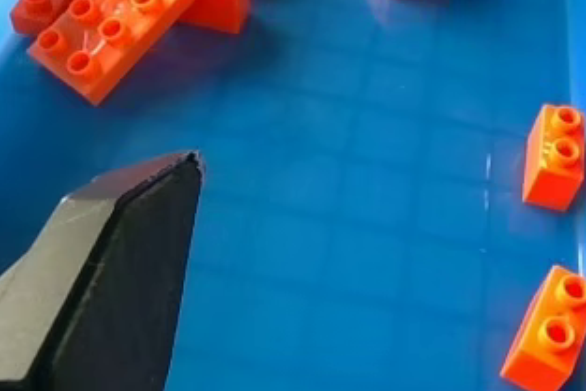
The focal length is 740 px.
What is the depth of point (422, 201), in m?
0.242
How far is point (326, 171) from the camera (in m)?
0.245
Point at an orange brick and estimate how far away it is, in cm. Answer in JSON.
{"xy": [542, 362], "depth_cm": 19.4}
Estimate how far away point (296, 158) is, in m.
0.246
